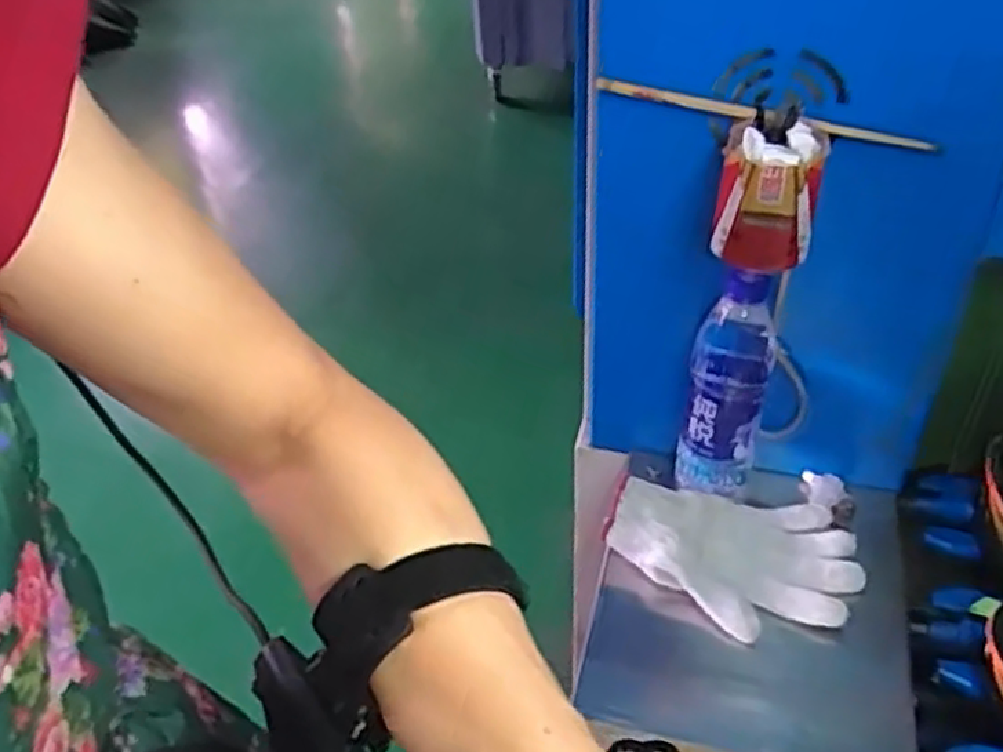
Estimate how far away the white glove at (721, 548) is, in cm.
73.3
